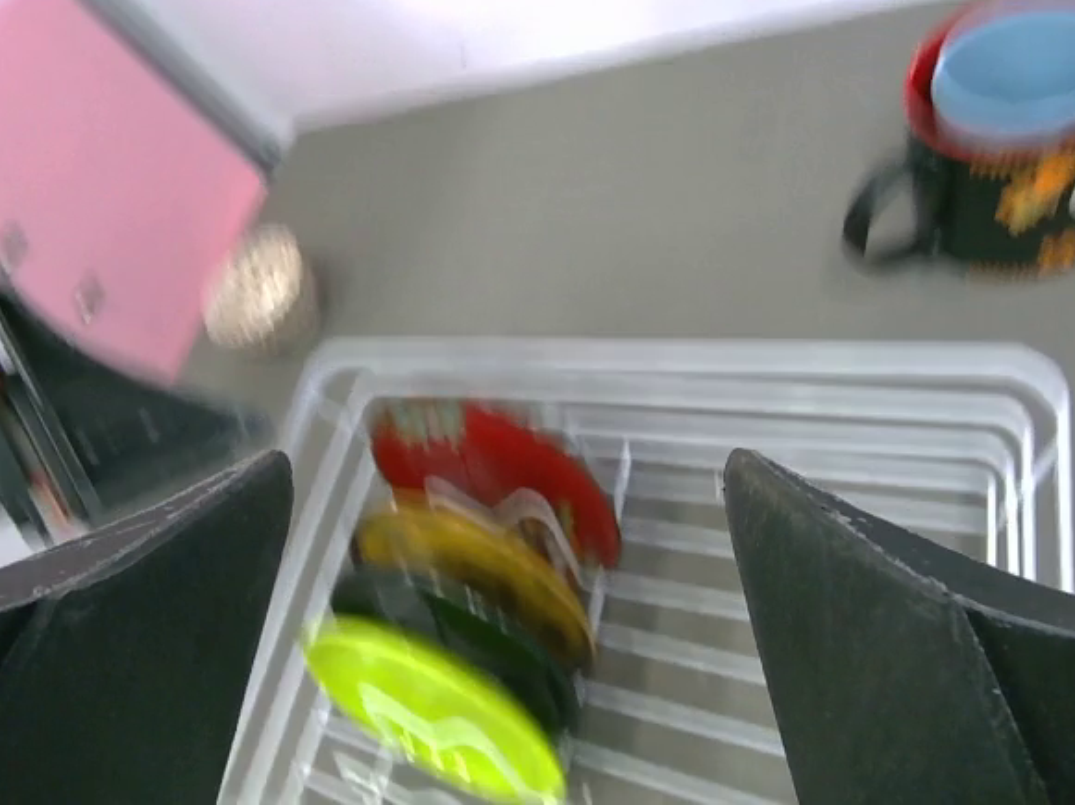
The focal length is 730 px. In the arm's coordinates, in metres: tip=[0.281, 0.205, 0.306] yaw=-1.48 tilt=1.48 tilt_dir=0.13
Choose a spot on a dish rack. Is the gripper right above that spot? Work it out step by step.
Dish rack: pixel (939, 435)
Going straight down, the gripper lands at: (772, 694)
Offset right in the picture ≈ 0.111 m
Offset up in the picture ≈ 0.118 m
Picture right, in the arm's axes = (cos(yaw), sin(yaw)) = (cos(-1.48), sin(-1.48)) = (0.091, -0.996)
Picture up, in the arm's axes = (-sin(yaw), cos(yaw)) = (0.996, 0.091)
Move = offset right * picture right + offset up * picture up = 0.111 * (0.091, -0.996) + 0.118 * (0.996, 0.091) = (0.128, -0.100) m
Target = tip + move = (0.281, 0.205) + (0.128, -0.100) = (0.409, 0.105) m
Distance to move = sqrt(0.128^2 + (-0.100)^2) = 0.162 m
Lined up (within 0.02 m)? 0.162 >= 0.02, so no
